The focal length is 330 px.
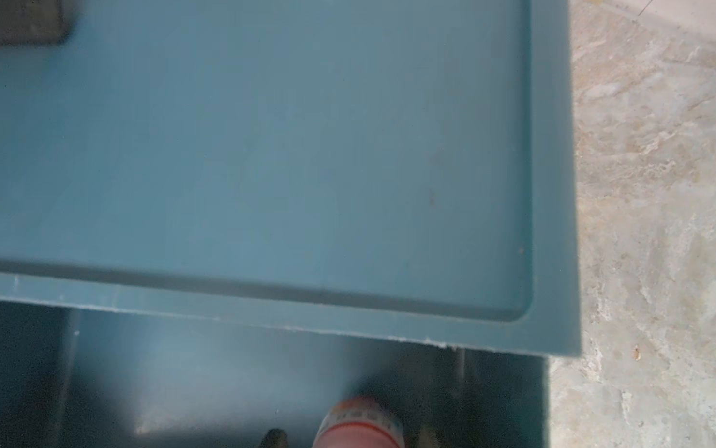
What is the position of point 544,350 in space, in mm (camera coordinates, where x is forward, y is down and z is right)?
(69, 26, 40)

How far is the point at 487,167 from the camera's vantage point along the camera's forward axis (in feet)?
0.275

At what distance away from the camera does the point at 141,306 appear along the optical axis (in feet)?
0.241

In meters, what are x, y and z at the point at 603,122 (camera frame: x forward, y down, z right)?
(0.331, -0.091, 0.242)

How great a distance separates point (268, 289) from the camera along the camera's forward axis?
79 mm

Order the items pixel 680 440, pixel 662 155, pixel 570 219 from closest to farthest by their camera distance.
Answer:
pixel 570 219 → pixel 680 440 → pixel 662 155

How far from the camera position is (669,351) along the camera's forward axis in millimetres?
278

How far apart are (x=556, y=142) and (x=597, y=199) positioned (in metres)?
0.295

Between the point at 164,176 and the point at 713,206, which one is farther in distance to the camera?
the point at 713,206

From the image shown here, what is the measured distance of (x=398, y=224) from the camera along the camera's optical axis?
82 millimetres

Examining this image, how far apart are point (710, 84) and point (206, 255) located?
48.4 centimetres

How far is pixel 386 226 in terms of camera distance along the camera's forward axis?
0.082 m

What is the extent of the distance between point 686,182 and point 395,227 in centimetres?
38.2

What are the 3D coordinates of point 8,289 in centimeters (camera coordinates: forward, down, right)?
(7.7, 1.5, -8.4)

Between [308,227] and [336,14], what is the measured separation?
0.059 m

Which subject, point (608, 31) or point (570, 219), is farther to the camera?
point (608, 31)

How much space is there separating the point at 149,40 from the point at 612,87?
0.405 meters

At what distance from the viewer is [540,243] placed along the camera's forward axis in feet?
0.241

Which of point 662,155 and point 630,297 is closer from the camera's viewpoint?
point 630,297

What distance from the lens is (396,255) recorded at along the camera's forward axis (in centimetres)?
8.0

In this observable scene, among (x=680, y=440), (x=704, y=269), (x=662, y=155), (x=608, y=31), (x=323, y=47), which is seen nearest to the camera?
(x=323, y=47)

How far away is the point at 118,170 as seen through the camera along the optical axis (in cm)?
8.8

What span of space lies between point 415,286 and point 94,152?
9.2 cm
